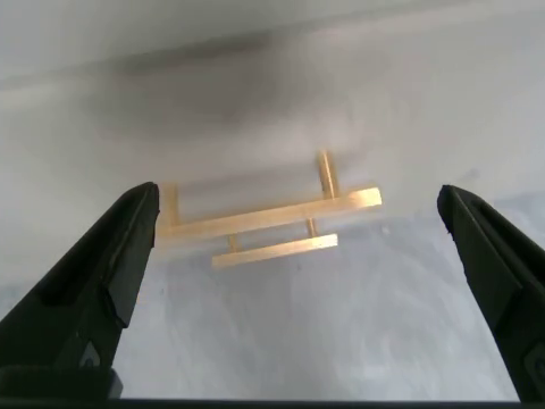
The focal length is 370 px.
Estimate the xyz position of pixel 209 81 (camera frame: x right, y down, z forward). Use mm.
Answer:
(-29, -57, 171)

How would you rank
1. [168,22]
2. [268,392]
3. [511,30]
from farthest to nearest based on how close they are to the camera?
[268,392], [511,30], [168,22]

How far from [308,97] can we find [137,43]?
91 mm

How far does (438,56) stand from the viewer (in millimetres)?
187

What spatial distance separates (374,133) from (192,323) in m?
0.530

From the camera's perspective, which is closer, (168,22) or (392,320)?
(168,22)

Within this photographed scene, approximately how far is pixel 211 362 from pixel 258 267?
0.184 metres

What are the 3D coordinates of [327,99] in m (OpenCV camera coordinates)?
(0.030, -0.058, 0.205)

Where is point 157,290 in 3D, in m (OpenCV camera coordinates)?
(-0.213, 0.158, 0.686)

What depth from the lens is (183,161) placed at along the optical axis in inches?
9.46

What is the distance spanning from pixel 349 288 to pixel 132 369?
412 millimetres

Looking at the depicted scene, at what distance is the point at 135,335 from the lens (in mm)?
672

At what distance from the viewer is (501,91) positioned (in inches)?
9.40

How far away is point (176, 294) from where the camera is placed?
2.232ft

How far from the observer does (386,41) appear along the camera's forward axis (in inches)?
6.62

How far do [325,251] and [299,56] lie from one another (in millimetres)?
526

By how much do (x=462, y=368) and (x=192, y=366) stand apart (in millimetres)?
454

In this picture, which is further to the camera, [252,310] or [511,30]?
[252,310]

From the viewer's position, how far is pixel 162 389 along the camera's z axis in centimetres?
64.8

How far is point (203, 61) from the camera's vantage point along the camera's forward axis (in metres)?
0.158

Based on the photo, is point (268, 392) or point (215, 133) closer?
point (215, 133)

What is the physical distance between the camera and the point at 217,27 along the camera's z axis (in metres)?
0.141

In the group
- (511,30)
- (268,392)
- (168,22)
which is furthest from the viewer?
(268,392)
